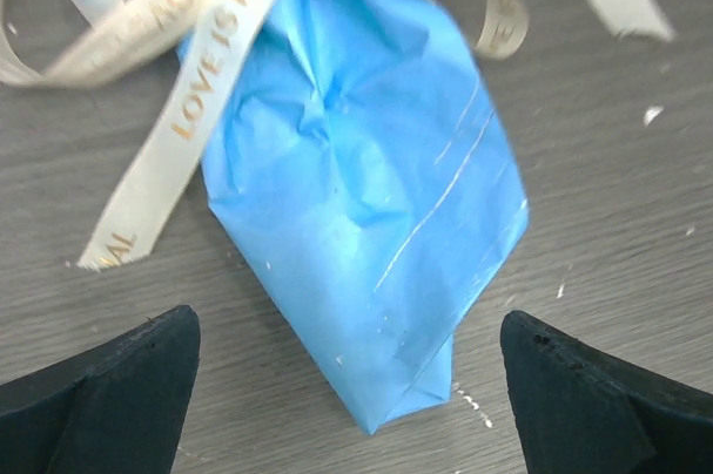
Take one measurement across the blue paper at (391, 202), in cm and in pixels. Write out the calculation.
Physical size ≈ 13.6 cm
Endpoints: (268, 19), (466, 312)
Apparent size = √((466 − 268)² + (312 − 19)²) = 354 px
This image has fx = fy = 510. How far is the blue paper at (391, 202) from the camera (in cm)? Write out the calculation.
Depth = focal length × physical size ÷ apparent size = 510 × 13.6 ÷ 354 = 19.6 cm
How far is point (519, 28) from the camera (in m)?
0.253
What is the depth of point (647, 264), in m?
0.251
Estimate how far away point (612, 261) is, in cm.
24.9
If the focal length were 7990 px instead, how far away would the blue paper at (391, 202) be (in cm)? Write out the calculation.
Depth = focal length × physical size ÷ apparent size = 7990 × 13.6 ÷ 354 = 307.0 cm
